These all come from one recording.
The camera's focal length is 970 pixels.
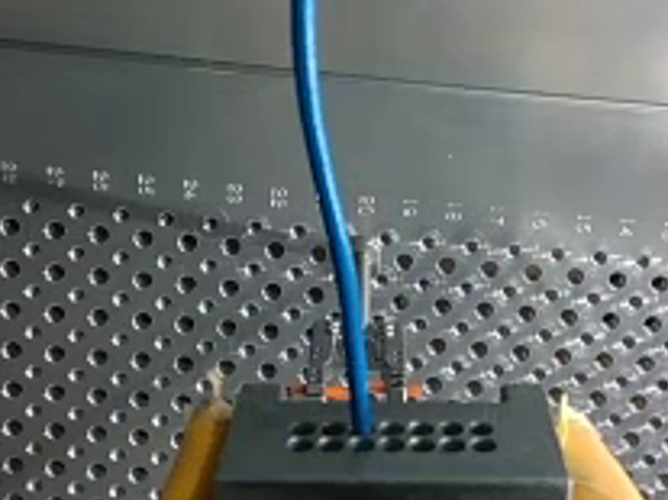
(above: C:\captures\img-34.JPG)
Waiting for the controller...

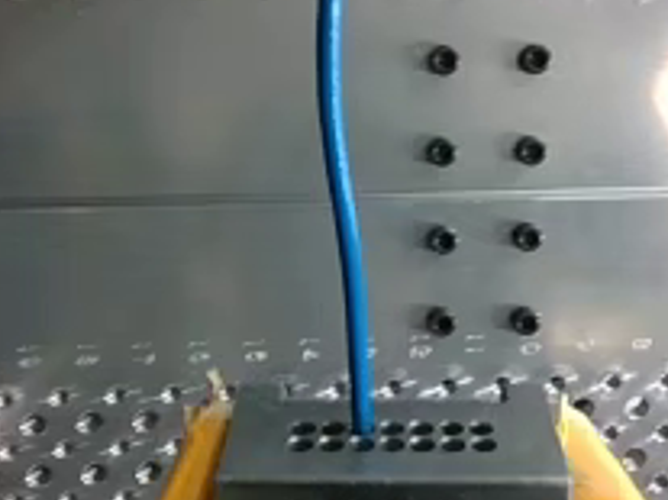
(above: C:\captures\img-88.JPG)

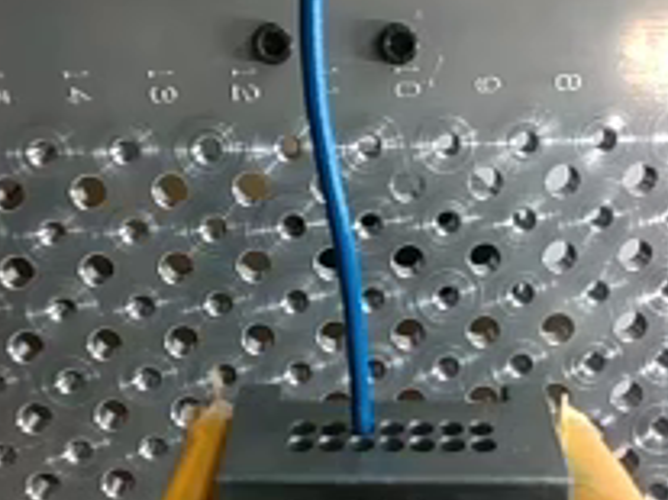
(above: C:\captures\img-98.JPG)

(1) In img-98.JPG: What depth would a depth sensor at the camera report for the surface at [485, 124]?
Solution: approximately 24.5cm
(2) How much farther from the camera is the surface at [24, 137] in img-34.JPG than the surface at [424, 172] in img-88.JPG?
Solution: 10.4cm
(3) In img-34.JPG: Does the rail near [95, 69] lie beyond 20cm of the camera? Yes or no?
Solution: yes
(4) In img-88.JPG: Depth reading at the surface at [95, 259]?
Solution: approximately 34.3cm
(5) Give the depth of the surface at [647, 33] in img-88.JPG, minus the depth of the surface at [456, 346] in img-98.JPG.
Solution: 6.6cm
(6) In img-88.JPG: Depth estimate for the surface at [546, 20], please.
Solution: approximately 32.5cm
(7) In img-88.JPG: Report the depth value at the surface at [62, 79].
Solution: approximately 33.1cm
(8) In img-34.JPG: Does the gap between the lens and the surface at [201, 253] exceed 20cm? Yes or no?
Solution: yes
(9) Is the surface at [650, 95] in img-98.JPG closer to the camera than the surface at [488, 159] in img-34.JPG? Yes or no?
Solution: yes
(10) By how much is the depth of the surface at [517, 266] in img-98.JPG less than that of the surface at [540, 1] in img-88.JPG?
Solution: 7.0cm
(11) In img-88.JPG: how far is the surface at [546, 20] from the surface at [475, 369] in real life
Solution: approximately 12.3cm
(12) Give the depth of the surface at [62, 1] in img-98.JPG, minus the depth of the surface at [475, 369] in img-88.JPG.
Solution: -11.2cm
